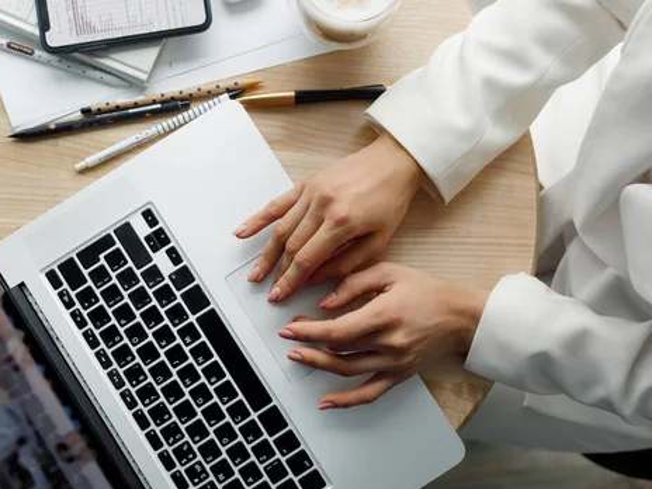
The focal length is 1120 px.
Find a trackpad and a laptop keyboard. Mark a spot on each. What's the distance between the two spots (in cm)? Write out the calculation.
Trackpad: at (278, 314), depth ≈ 90.3 cm
Laptop keyboard: at (186, 380), depth ≈ 90.5 cm
Gap across the image ≈ 9.2 cm
Depth gap = 90.5 − 90.3 = 0.2 cm
Total distance = √(gap across the image² + depth gap²) = √(9.2² + 0.2²) = 9.2 cm
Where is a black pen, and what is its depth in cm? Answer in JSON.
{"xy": [101, 120], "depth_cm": 93.6}
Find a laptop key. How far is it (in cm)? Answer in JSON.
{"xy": [233, 360], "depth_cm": 90.0}
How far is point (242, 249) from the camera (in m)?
0.91
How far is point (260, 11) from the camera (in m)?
0.95
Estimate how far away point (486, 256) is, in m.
0.92
